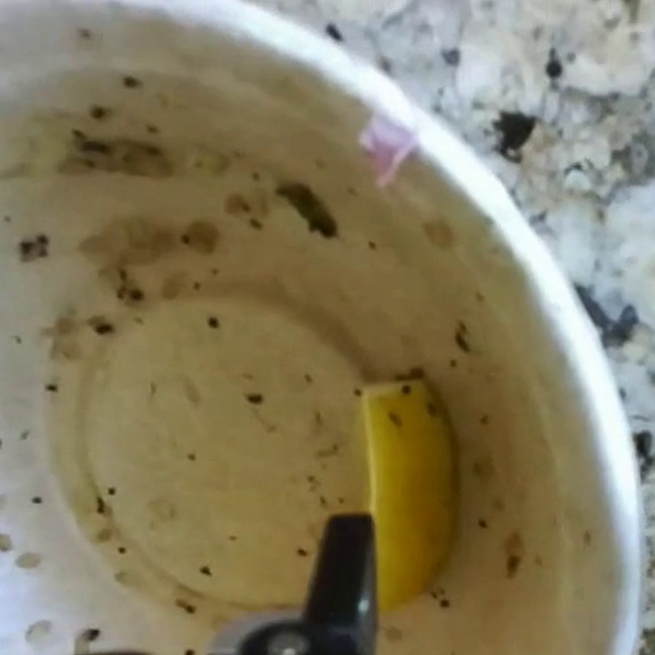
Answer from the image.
- the pink scrap distance from lens: 6.2 inches.
- approx. length of the yellow fruit wedge: 2.1 inches.
- true distance the yellow fruit wedge near (406, 422) to the pink scrap near (387, 138): 3.1 inches.
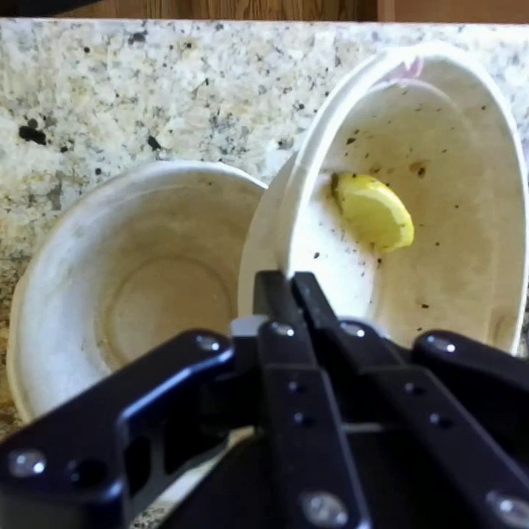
- the off-white oval bowl near (411, 127) distance from lens: 9.1 inches.
- approx. length of the yellow lemon wedge: 1.7 inches.
- true distance the off-white oval bowl near (411, 127) to the yellow lemon wedge near (375, 214): 1.5 inches.
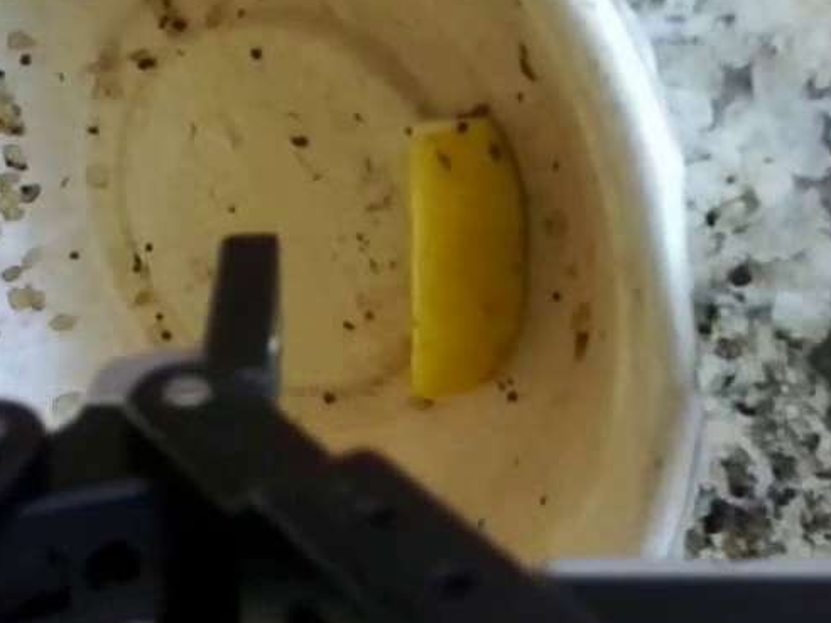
- the yellow fruit wedge distance from lens: 9.1 inches.
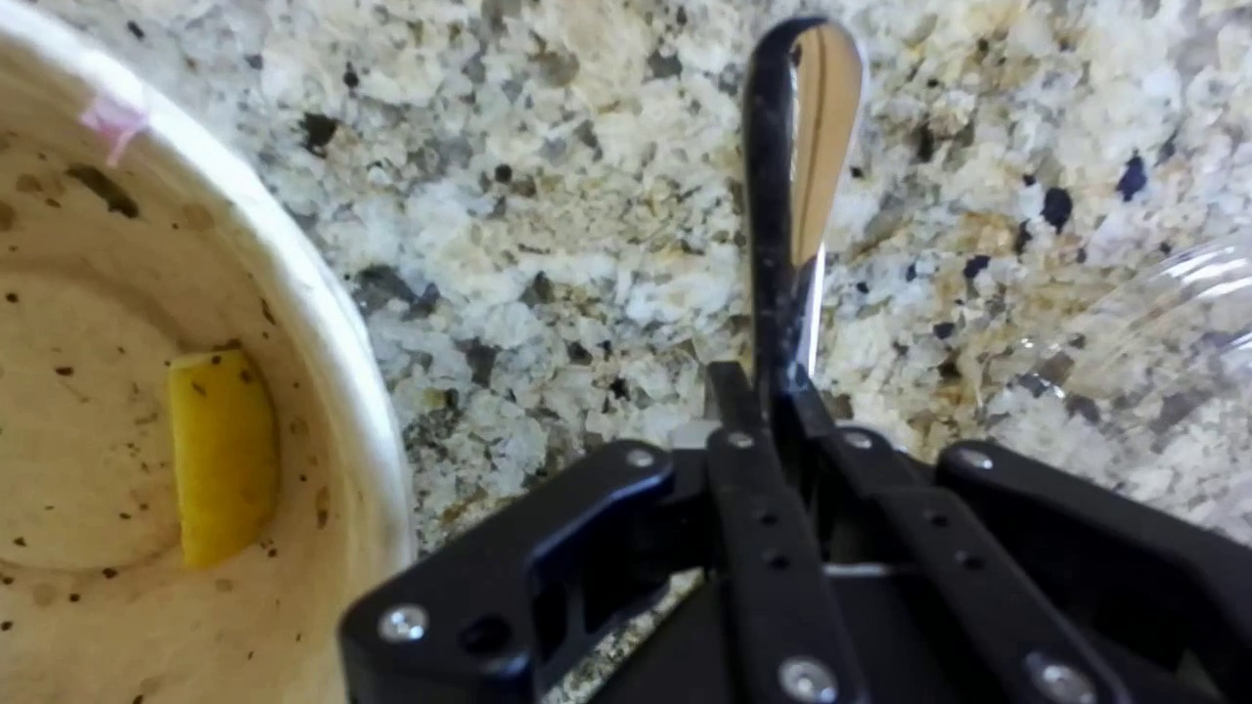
- the yellow fruit wedge distance from lens: 6.9 inches.
